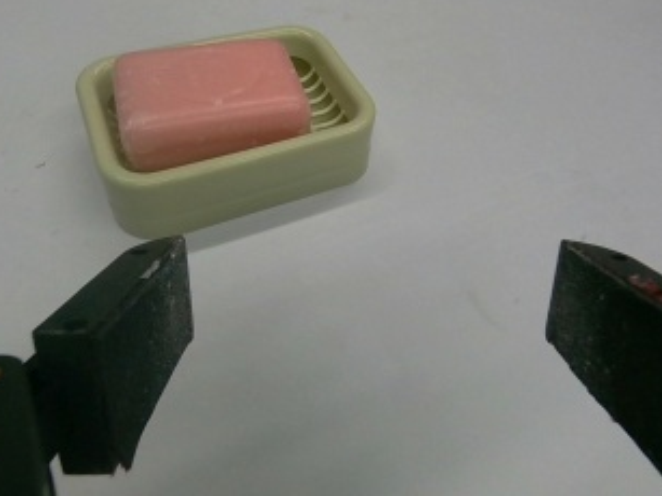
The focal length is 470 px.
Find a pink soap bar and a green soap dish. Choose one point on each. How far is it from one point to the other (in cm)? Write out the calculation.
Pink soap bar: at (210, 100), depth ≈ 18.7 cm
Green soap dish: at (169, 201), depth ≈ 18.5 cm
Difference in the image plane ≈ 4.4 cm
Depth difference = 18.7 − 18.5 = 0.2 cm
Straight-line distance = √(difference in the image plane² + depth difference²) = √(4.4² + 0.2²) = 4.4 cm
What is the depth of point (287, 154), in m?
0.195
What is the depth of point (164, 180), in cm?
17.8
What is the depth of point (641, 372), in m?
0.074
